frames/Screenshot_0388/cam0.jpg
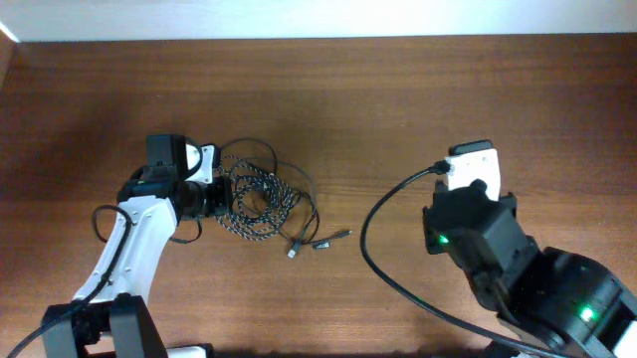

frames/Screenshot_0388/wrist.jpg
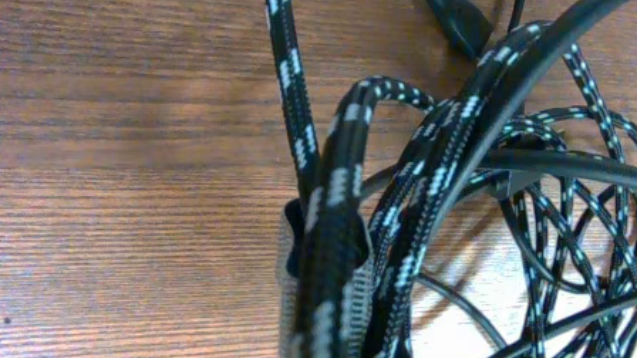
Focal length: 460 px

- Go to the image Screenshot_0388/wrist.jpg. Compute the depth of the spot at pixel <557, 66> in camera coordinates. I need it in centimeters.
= 18.4
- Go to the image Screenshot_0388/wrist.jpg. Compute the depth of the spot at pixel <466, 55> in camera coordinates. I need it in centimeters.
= 17.4
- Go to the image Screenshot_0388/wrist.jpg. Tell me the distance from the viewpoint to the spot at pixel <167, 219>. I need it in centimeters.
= 15.8
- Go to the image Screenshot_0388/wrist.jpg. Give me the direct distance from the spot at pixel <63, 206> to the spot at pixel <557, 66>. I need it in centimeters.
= 19.0
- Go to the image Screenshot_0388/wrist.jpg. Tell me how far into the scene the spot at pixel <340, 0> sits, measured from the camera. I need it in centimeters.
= 16.1
